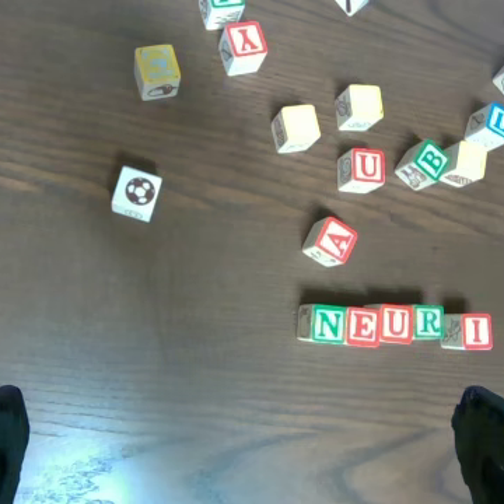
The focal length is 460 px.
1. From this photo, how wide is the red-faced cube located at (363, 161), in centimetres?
It measures about 3.9 cm.
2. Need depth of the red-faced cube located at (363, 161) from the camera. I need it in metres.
Estimated at 0.387 m.
